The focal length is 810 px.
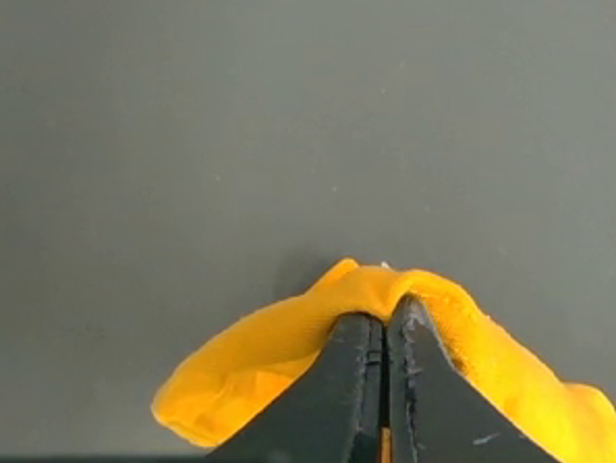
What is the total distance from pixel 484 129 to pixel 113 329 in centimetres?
25.3

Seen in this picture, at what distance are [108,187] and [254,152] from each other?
7.8cm

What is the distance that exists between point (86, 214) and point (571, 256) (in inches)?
11.41

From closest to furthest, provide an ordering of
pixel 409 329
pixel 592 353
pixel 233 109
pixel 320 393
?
pixel 320 393 < pixel 409 329 < pixel 233 109 < pixel 592 353

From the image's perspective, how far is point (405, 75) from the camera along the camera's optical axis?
0.484 m

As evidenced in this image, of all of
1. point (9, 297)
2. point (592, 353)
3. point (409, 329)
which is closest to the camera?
point (409, 329)

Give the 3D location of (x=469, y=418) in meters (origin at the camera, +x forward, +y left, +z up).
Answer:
(0.089, -0.018, -0.021)

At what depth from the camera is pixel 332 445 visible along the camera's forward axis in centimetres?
8.2

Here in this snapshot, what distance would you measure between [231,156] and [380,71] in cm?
11.2

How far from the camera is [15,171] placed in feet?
1.262

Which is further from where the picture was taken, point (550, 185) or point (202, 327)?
point (550, 185)

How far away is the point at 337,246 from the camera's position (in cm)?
43.7

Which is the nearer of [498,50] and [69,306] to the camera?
[69,306]

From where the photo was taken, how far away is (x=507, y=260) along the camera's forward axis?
0.477 meters

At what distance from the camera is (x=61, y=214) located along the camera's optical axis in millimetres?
387

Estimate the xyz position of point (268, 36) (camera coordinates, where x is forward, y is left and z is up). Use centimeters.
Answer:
(45.5, 2.1, 10.9)

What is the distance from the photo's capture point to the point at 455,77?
0.499 m

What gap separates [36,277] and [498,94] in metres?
0.297

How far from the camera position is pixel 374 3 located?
19.27 inches

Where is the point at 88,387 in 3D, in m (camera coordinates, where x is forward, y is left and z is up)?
(0.372, 0.097, -0.069)

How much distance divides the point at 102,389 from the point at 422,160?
0.715 feet

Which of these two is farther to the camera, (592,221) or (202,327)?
(592,221)

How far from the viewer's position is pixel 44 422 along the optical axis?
362mm
